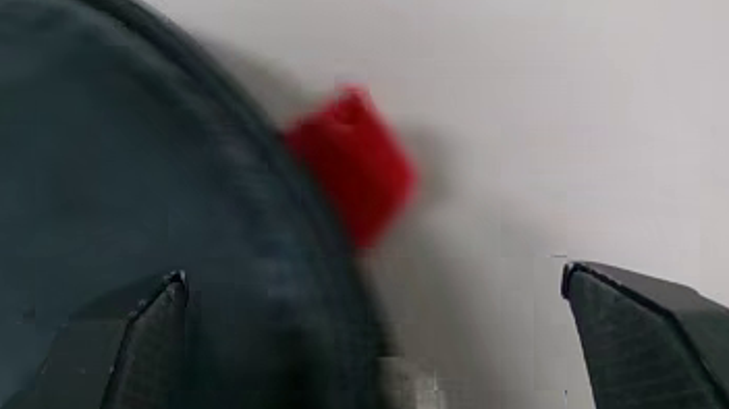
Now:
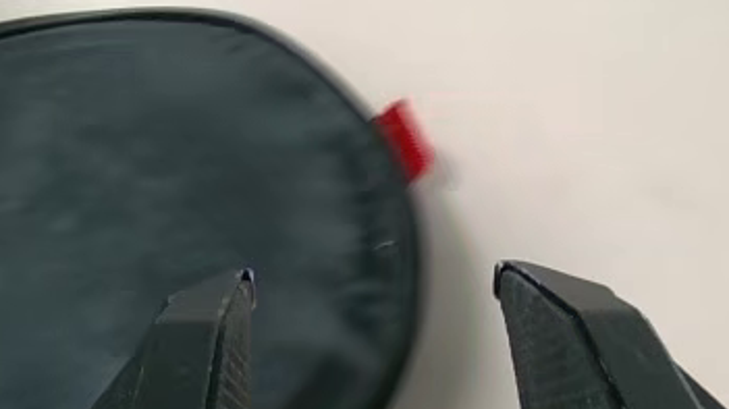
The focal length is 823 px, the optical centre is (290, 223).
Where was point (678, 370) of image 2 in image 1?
on the gripper
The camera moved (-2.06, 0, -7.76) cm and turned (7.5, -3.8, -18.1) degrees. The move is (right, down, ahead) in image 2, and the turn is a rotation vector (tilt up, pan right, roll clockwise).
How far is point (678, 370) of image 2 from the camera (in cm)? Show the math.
Match in image 1: it moves with the camera, so can't triangulate
Estimated depth: about 7.1 cm
